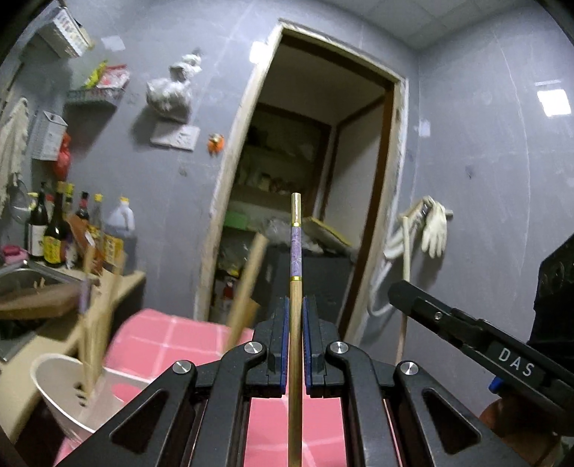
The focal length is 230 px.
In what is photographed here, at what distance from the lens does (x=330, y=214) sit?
1931 mm

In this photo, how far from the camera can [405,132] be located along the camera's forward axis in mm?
969

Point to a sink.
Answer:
[15, 280]

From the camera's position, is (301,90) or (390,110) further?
(301,90)

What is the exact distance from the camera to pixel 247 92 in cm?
77.2

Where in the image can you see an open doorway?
(312, 212)

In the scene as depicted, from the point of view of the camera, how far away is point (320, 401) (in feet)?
1.023

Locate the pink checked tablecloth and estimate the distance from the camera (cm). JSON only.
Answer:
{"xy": [172, 340], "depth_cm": 37.6}

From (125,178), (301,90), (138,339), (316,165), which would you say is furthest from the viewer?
(316,165)

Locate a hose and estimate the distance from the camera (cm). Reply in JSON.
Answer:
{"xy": [430, 231], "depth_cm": 74.3}

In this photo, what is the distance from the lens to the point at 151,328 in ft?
1.270

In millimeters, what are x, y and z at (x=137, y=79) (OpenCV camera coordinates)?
(-608, -633, 627)

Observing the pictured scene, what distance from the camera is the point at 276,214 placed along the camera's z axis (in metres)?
2.230

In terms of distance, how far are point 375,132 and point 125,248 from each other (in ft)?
5.302

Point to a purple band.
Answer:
(295, 253)

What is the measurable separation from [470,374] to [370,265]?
0.671 meters

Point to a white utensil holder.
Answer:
(63, 396)

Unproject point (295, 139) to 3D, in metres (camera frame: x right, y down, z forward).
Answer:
(0.080, -0.935, 2.168)

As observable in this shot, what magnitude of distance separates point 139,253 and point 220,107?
0.616 meters

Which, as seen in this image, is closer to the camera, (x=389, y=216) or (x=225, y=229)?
(x=389, y=216)

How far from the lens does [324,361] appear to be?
0.227 ft

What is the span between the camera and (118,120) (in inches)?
24.90

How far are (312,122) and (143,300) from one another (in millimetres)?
2146
